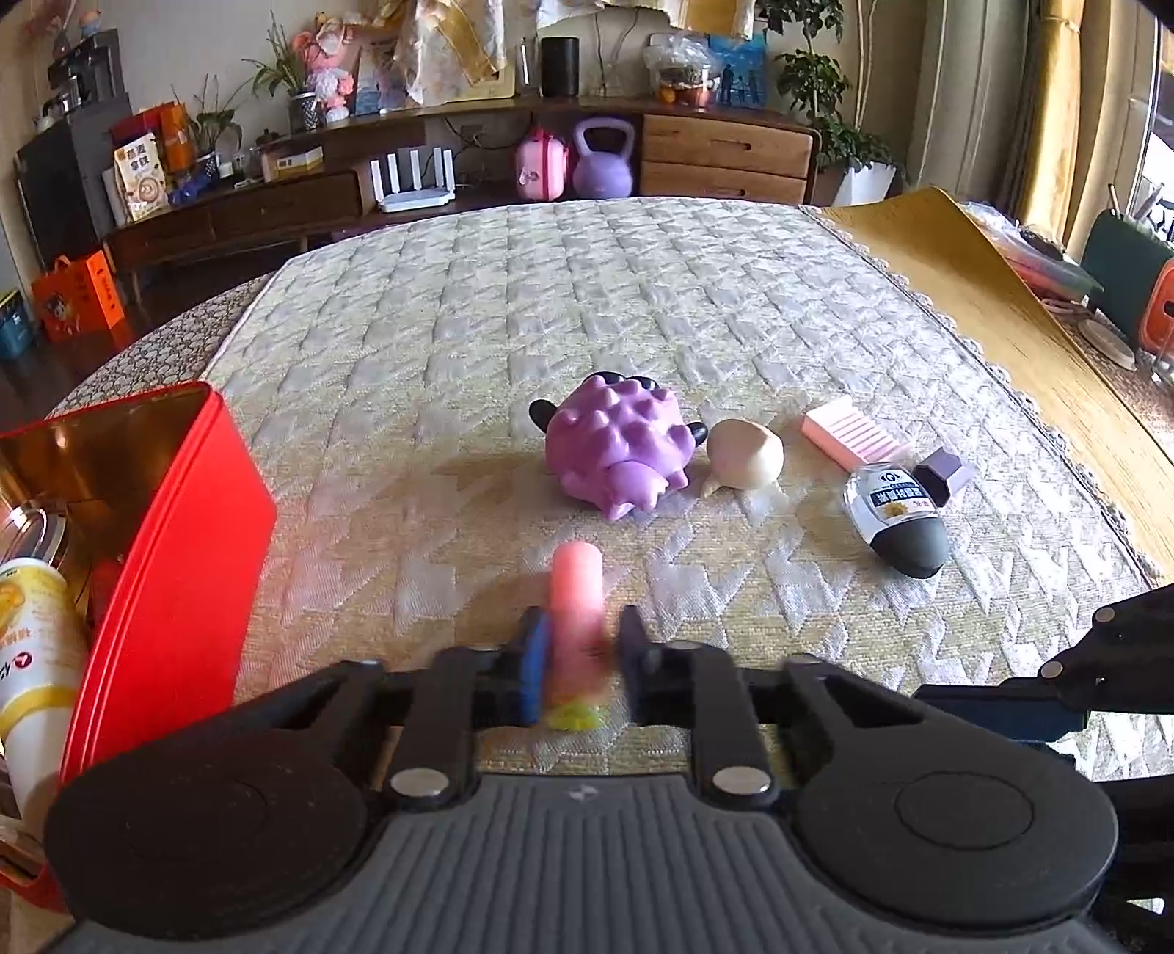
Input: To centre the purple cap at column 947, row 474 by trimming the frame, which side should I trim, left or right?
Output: Left.
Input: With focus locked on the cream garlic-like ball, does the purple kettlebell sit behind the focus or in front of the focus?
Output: Behind the focus.
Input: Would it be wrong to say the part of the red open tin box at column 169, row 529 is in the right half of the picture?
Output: Yes.
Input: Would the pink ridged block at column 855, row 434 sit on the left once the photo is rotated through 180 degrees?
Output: Yes.
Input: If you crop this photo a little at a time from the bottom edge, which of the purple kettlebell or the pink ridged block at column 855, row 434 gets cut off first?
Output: The pink ridged block.
